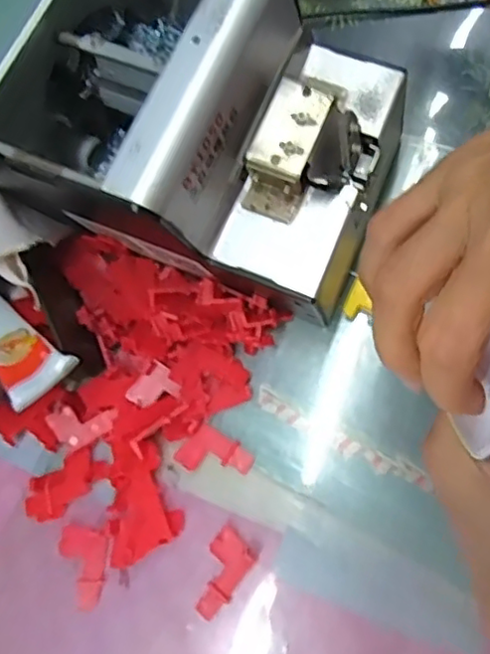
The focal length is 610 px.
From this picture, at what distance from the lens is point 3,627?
0.366 m

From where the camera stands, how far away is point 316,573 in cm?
33.5

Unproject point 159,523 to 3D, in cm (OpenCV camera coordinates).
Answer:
(-3.8, 9.0, 34.1)

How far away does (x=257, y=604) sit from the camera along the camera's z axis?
13.28 inches

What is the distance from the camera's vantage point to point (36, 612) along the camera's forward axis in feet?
1.191

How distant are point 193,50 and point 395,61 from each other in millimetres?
191

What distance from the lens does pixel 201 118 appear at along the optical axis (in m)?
0.229

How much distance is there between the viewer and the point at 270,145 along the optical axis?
25.7cm

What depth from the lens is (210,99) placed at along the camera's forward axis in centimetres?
22.9

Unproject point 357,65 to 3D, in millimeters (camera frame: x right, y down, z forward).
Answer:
(55, -131, 278)

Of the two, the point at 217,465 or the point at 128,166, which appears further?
the point at 217,465

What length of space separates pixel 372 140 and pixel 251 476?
0.184 metres

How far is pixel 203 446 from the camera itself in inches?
13.71

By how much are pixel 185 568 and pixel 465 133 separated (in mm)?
282

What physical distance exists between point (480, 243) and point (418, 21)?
0.901 feet

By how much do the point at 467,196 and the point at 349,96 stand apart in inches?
5.36

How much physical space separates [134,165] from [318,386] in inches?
6.67

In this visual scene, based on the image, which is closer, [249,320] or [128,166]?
[128,166]

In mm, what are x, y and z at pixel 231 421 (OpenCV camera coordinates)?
(-4, 45, 352)

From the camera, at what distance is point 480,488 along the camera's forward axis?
20.3 cm
